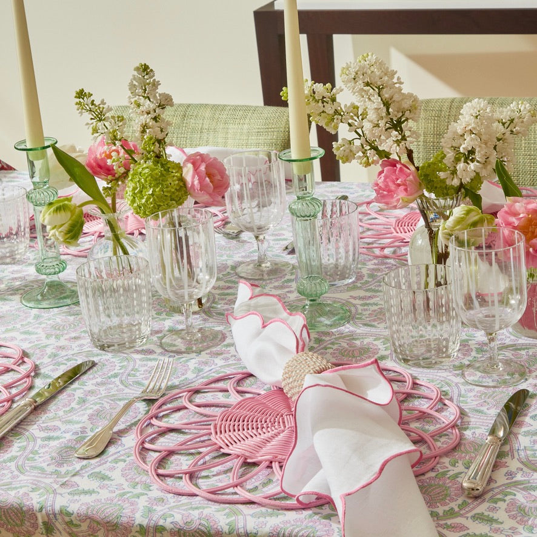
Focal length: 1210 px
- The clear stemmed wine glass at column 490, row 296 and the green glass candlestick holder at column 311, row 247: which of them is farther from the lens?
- the green glass candlestick holder
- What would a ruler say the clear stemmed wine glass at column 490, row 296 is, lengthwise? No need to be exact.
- approx. 0.2 m
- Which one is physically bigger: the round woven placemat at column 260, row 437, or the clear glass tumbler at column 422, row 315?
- the round woven placemat
